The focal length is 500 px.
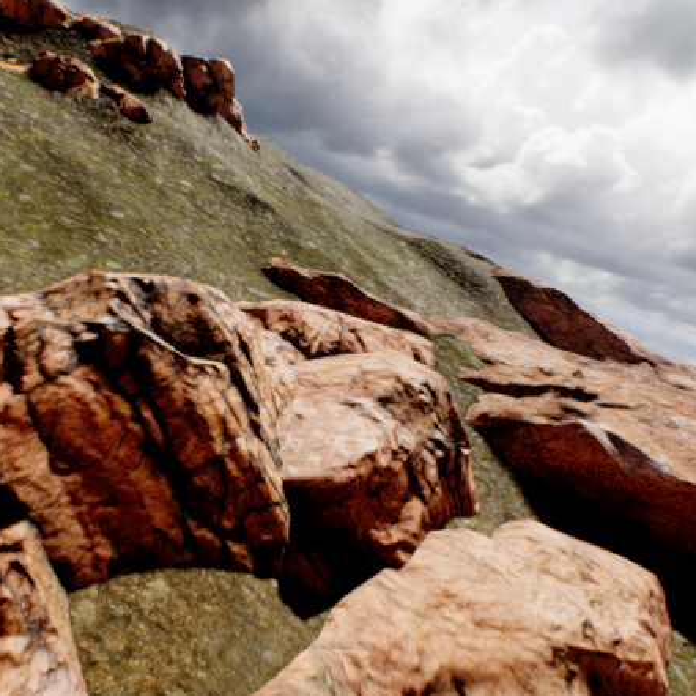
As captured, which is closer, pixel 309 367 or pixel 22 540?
pixel 22 540

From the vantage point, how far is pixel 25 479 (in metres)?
14.6

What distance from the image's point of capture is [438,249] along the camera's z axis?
267ft

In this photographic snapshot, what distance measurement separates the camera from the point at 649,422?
152 ft

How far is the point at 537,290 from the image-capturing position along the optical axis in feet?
274

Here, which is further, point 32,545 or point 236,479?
point 236,479

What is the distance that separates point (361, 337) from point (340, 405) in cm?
1300

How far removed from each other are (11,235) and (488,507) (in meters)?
33.7

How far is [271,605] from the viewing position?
61.3 feet

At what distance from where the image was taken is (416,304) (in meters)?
58.6

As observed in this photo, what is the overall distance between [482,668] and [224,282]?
2898cm

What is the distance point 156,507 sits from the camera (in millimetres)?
17391

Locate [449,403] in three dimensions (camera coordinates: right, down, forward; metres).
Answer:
(6.08, 3.43, 31.83)

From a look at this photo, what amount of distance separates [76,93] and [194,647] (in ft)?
179

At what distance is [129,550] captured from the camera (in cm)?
1659

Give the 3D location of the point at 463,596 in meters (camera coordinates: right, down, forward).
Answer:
(4.80, 10.54, 21.98)

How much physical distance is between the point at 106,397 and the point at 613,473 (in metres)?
35.4

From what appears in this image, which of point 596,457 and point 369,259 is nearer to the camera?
point 596,457

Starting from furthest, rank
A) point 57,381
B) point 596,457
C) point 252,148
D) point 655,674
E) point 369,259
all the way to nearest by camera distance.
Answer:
point 252,148, point 369,259, point 596,457, point 655,674, point 57,381

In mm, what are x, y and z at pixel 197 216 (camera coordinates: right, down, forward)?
(-14113, -12241, 45663)

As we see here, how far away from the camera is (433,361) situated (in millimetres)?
48092

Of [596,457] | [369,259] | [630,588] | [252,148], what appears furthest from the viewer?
[252,148]

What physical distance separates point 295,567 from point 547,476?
86.6 feet
